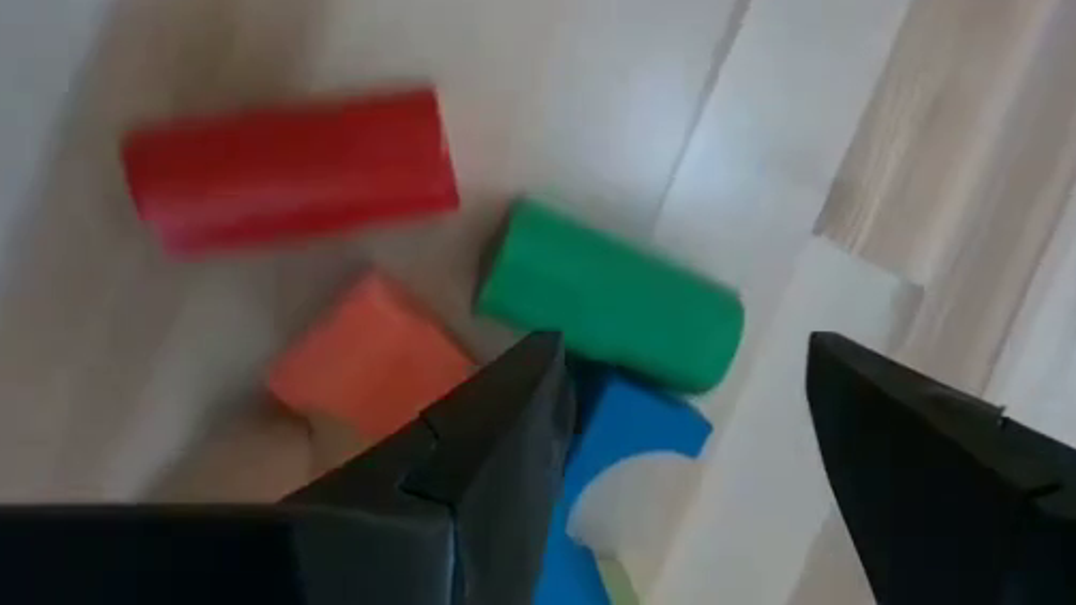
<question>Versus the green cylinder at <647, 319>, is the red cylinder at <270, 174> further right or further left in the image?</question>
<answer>left</answer>
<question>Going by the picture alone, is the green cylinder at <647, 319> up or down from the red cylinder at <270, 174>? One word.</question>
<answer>down</answer>
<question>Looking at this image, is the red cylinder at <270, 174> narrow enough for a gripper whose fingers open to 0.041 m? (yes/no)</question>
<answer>Yes.</answer>
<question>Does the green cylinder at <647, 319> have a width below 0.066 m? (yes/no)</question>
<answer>Yes.</answer>
